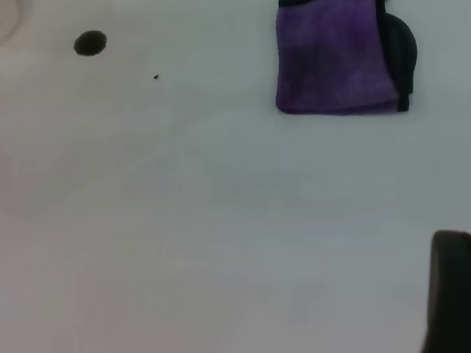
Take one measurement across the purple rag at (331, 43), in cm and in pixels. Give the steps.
Actual span: about 12.0 cm
Edges: (278, 43), (415, 43)
Span in pixels = 415 - 278 = 137 px
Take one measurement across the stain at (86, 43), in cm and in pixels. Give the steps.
Actual span: about 2.8 cm
Edges: (74, 43), (105, 43)
Span in pixels = 105 - 74 = 31 px
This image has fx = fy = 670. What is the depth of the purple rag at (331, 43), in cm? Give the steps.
Depth = focal length * actual span / span in pixels = 670 * 12.0 / 137 = 58.7 cm
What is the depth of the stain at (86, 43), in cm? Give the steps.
Depth = focal length * actual span / span in pixels = 670 * 2.8 / 31 = 60.5 cm
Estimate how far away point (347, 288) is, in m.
0.477
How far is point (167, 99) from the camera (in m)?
0.572
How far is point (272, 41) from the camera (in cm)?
60.0
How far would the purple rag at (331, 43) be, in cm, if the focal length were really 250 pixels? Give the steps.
Depth = focal length * actual span / span in pixels = 250 * 12.0 / 137 = 21.9 cm
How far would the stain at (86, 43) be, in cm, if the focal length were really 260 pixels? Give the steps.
Depth = focal length * actual span / span in pixels = 260 * 2.8 / 31 = 23.5 cm
